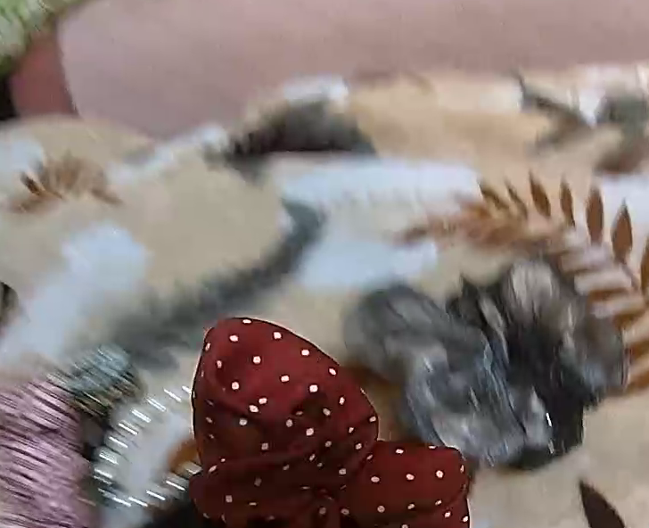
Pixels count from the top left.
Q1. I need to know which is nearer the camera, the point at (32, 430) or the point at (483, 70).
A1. The point at (32, 430).

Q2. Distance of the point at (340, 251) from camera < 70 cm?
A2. Yes.

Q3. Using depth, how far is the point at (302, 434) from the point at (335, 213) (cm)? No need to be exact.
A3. Approx. 23 cm.

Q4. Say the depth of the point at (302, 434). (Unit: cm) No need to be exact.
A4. Approx. 11 cm.

